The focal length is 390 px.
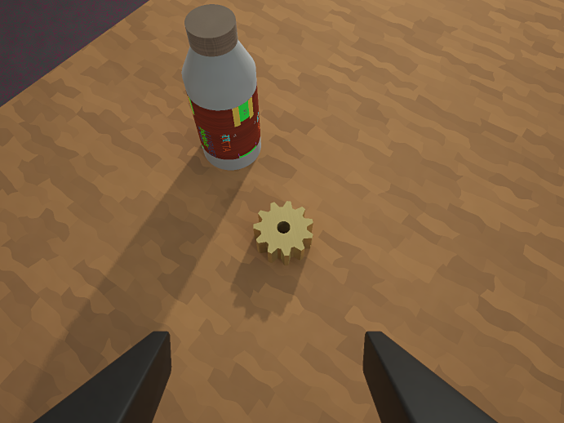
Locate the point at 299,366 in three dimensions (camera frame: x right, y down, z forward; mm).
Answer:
(12, 100, 255)

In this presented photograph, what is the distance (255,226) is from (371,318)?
0.10 m

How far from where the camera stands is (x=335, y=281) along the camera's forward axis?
28.1 cm

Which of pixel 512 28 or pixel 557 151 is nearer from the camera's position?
pixel 557 151

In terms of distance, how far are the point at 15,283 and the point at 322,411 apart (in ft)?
0.76

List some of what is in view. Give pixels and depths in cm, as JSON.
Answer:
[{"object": "gear", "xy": [280, 241], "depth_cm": 27.4}, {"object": "bottle", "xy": [221, 88], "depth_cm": 24.7}]

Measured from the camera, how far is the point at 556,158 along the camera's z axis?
33.2 centimetres

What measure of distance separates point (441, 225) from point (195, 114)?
0.661 ft

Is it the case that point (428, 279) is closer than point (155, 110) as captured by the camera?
Yes

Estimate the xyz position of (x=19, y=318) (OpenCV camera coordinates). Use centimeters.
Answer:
(-17.9, 7.3, 26.8)

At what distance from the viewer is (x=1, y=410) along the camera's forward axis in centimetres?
24.3

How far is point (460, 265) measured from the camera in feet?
0.94

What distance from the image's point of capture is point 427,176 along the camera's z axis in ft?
1.06

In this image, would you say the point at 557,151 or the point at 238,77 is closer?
the point at 238,77

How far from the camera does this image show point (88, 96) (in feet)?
1.19

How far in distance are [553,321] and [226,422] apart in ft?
0.75

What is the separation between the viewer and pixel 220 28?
22.6cm

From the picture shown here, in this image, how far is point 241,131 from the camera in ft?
0.94
